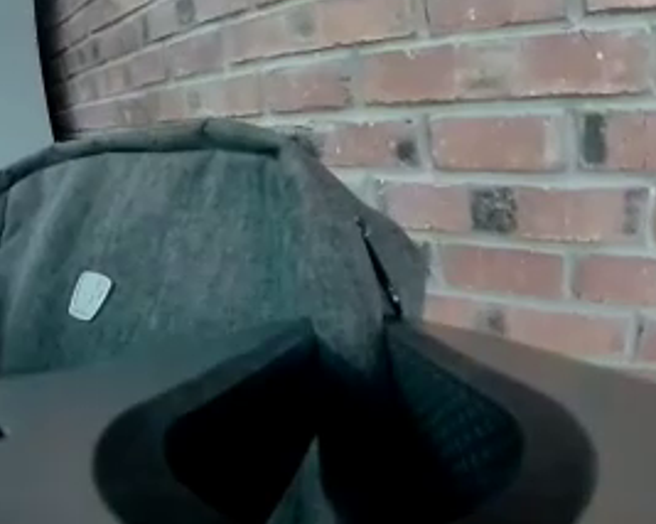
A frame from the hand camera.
Give me the depth of the point at (x=38, y=114). In centimeters, please. Round it. Tell me briefly.
The point at (x=38, y=114) sits 59 centimeters from the camera.
Give me the depth of the point at (x=527, y=338). In centimeters, please. Round it. Tell me briefly.
The point at (x=527, y=338) sits 34 centimeters from the camera.
Give me the depth of the point at (x=620, y=20). In centimeters, please. Round it. Tell me briefly.
The point at (x=620, y=20) sits 17 centimeters from the camera.
Give me the depth of the point at (x=57, y=97). In centimeters, please. Round it. Tell me briefly.
The point at (x=57, y=97) sits 72 centimeters from the camera.
Give me the depth of the point at (x=261, y=13). In centimeters, please. Round it. Tell me briefly.
The point at (x=261, y=13) sits 32 centimeters from the camera.
